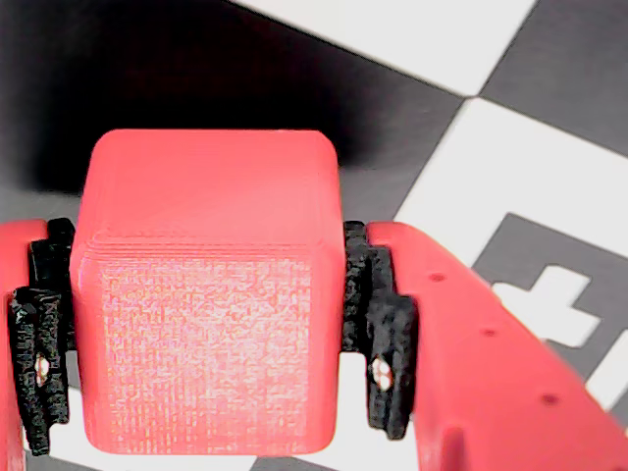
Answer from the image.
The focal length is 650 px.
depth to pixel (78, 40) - 6.5 cm
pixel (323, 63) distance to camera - 6.9 cm
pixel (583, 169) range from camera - 7.7 cm
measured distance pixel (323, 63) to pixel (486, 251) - 3.1 cm
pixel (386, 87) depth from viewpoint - 7.1 cm
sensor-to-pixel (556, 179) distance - 7.7 cm
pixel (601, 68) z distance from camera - 7.1 cm
